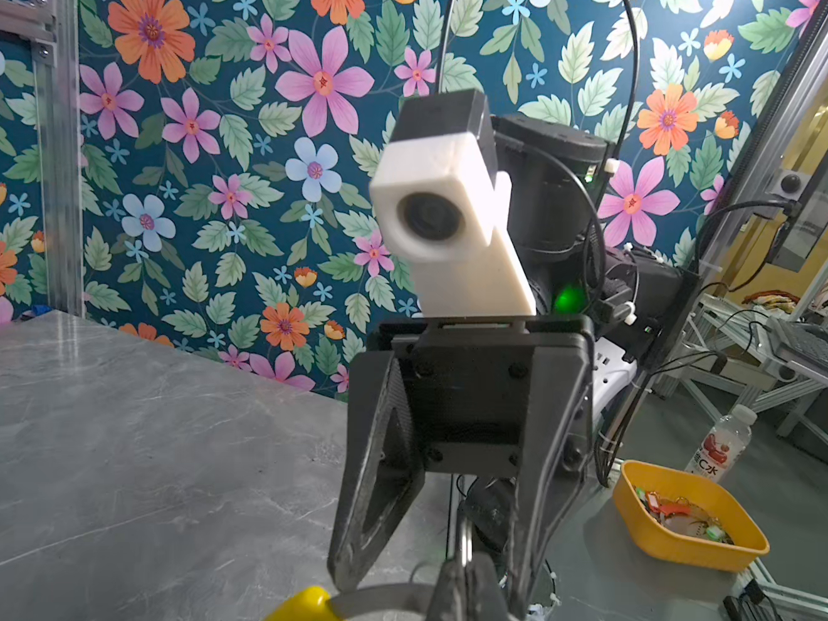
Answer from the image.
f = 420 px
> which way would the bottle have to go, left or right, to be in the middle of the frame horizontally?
left
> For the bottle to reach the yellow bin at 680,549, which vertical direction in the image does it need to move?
down
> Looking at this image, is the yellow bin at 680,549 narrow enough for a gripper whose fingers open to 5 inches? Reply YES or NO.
NO
